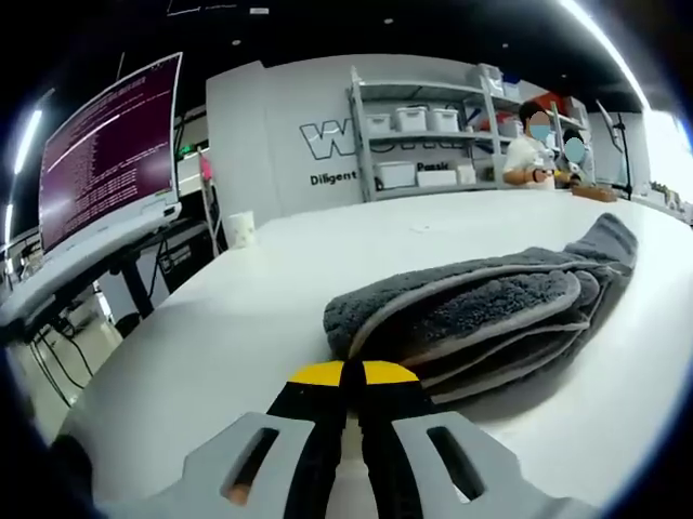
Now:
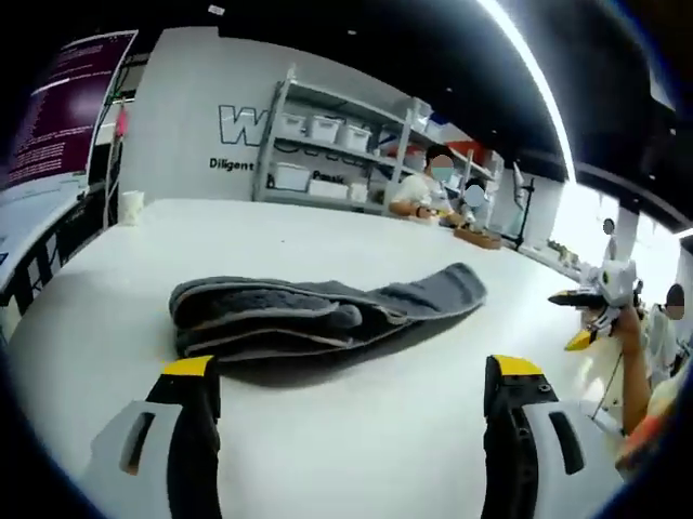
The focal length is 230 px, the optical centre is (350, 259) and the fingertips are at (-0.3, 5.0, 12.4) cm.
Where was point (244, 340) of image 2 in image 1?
[476, 365]
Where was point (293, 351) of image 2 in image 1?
[541, 359]
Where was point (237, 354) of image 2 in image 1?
[462, 388]
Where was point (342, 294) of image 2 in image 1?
[567, 261]
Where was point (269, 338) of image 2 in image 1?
[509, 351]
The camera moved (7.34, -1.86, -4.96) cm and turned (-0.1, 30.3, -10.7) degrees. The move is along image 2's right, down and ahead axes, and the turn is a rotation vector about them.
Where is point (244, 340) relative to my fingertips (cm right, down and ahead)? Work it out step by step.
Same point in image 1: (476, 365)
Lens distortion: too large to triangulate
Depth by eye ≈ 15.8 cm
Right of the camera ≈ -8.3 cm
Down from the camera ≈ 6.3 cm
From the fingertips = (right, down, depth) - fingertips = (-8.3, 6.3, 15.8) - (-0.3, 5.0, 12.4) = (-8.0, 1.3, 3.4) cm
Between the fingers? no
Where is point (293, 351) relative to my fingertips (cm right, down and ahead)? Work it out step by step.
Same point in image 1: (541, 359)
Lens distortion: too large to triangulate
Depth by eye ≈ 16.4 cm
Right of the camera ≈ -4.4 cm
Down from the camera ≈ 7.2 cm
From the fingertips = (right, down, depth) - fingertips = (-4.4, 7.2, 16.4) - (-0.3, 5.0, 12.4) = (-4.1, 2.2, 4.0) cm
Between the fingers? no
